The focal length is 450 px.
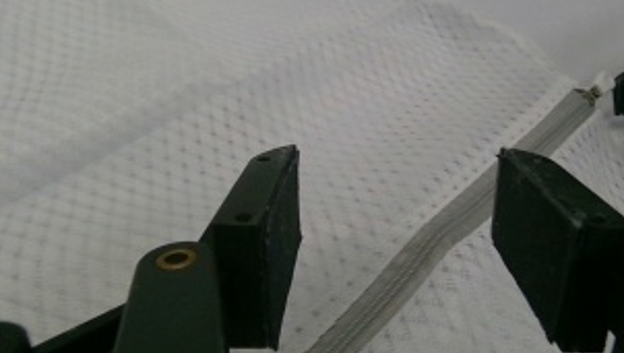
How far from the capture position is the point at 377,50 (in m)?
0.239

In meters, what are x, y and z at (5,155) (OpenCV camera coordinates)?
(-0.113, -0.008, 0.176)

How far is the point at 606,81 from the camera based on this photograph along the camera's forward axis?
0.818 feet

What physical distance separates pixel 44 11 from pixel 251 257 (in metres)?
0.207

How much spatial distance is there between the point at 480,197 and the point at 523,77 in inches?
3.76

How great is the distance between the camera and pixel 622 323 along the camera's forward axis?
0.222 feet

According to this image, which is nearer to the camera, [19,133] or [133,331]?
[133,331]

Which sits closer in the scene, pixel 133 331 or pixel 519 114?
pixel 133 331

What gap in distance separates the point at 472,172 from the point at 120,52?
17.1cm

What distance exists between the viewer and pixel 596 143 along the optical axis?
0.222 m

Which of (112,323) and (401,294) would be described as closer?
(112,323)

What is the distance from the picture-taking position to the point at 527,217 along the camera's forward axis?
8.7cm

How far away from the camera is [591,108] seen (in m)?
0.237

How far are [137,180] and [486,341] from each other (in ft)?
0.471

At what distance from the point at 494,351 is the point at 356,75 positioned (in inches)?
5.57

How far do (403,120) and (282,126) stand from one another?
5.9cm

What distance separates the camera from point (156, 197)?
0.174 meters

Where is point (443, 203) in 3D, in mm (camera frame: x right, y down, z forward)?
(56, 11, 186)

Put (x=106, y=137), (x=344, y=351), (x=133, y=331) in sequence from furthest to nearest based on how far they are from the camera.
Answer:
(x=106, y=137) → (x=344, y=351) → (x=133, y=331)

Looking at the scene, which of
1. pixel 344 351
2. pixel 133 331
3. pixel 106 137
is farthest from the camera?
pixel 106 137

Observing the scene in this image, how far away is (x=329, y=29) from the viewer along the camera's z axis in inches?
9.57

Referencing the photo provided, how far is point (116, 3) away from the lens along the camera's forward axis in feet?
0.764

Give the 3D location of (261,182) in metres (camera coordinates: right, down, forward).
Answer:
(-0.010, 0.001, 0.093)
